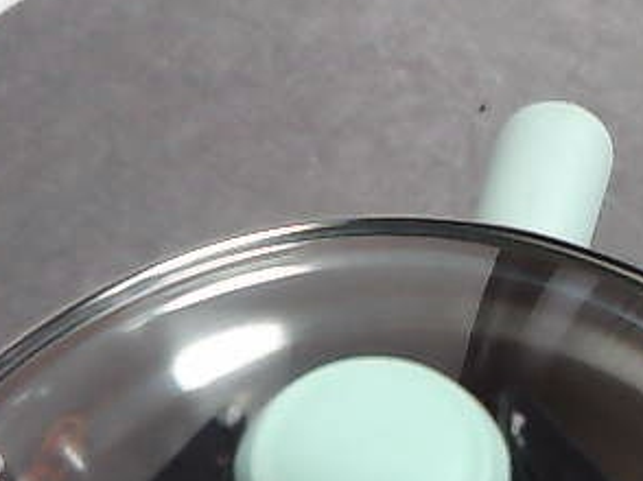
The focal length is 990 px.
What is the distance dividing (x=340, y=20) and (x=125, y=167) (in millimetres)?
147

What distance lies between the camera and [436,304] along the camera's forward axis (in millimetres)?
197

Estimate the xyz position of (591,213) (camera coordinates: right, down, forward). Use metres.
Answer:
(0.067, -0.007, 0.245)

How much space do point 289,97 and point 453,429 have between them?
382 millimetres

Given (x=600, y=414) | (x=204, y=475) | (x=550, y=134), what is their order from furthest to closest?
(x=550, y=134), (x=600, y=414), (x=204, y=475)

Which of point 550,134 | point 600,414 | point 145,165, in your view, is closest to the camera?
point 600,414

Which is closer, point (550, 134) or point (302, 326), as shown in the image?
point (302, 326)

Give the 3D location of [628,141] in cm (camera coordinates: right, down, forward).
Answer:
(13.6, -4.4, 43.1)

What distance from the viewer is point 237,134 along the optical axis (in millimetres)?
467

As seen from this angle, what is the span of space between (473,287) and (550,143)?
0.233 ft

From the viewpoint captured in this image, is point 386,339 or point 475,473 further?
point 386,339

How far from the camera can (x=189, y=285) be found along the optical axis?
0.198m

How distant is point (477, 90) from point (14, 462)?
335 millimetres

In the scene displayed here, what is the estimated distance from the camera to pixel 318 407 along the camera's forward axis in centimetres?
11.7

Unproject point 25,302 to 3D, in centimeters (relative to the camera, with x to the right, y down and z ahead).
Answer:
(-11.8, 2.5, 40.5)

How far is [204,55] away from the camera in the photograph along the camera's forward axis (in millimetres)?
517

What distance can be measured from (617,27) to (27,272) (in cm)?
30.6

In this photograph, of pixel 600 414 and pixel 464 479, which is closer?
pixel 464 479

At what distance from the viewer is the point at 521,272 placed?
0.643 feet

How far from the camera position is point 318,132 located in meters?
0.462

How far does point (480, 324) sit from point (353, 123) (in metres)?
0.278

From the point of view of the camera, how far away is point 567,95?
0.459 meters

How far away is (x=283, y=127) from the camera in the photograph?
0.466m
